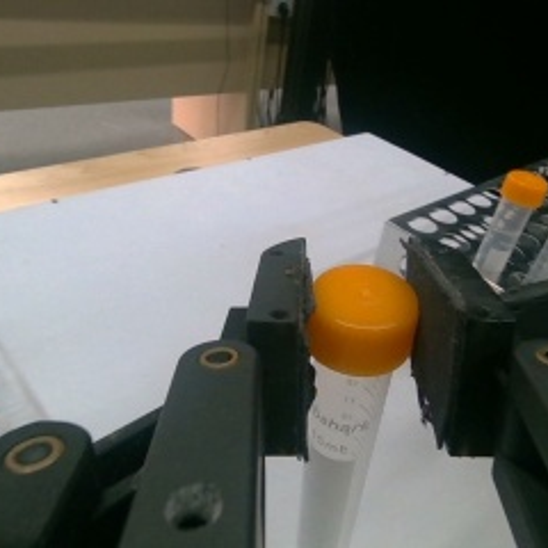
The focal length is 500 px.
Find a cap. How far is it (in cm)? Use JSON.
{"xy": [526, 186], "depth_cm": 24.5}
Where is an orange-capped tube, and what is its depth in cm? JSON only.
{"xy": [361, 327], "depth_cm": 9.3}
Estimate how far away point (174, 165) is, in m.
0.525
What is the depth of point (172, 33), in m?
1.527
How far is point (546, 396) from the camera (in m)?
0.064
